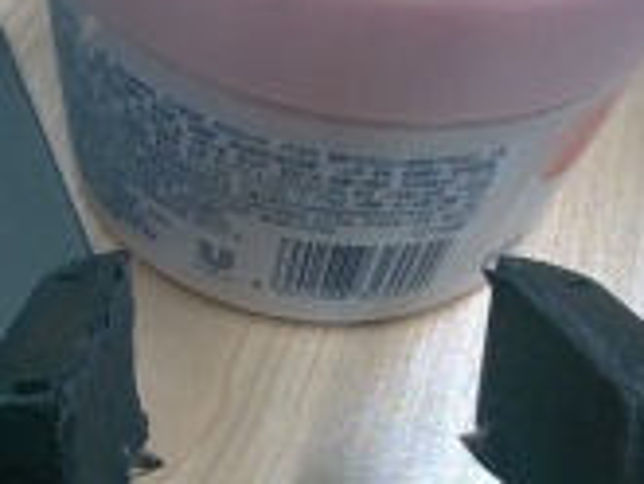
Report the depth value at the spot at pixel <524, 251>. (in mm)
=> 158
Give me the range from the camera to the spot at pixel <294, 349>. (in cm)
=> 13.9
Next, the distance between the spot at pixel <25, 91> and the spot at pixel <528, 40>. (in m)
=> 0.102
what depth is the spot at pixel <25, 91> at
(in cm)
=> 15.8
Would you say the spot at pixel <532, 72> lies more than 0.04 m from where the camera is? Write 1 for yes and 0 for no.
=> 1
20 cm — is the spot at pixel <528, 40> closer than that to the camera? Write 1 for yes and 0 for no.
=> 1
